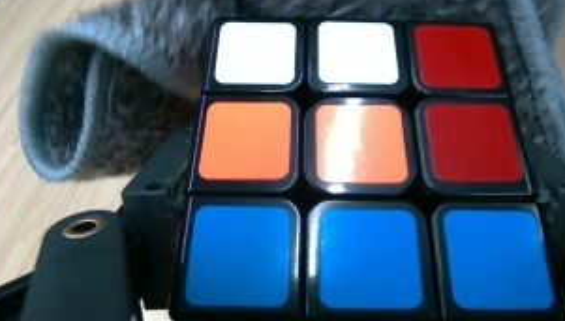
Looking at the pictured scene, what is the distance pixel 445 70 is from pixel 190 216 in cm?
6.0

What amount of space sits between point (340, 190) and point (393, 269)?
0.02 metres

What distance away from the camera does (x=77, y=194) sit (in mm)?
270

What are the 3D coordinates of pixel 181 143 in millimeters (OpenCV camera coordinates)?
(-23, -4, 94)

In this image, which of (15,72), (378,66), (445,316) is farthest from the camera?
(15,72)

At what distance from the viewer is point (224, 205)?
0.08 m

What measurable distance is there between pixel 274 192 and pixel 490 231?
0.04m

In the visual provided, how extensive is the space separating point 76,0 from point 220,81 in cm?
41.6

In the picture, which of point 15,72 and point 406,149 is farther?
point 15,72

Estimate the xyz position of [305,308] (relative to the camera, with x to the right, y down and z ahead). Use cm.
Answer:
(0.4, 2.5, 6.7)

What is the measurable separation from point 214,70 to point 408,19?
5.1cm

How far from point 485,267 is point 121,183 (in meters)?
0.24

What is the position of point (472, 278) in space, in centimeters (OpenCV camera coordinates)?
(3.2, 2.0, 6.6)

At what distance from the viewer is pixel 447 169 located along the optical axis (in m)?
0.07

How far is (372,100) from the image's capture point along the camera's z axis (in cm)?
8.3

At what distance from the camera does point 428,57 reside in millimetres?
85

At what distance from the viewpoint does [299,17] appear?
9.5 cm

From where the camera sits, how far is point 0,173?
0.31 metres

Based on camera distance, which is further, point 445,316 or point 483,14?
point 483,14

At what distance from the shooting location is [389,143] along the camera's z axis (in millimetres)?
78

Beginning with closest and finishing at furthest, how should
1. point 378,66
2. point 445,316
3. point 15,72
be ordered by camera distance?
point 445,316 → point 378,66 → point 15,72

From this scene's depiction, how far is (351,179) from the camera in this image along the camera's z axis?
0.08m
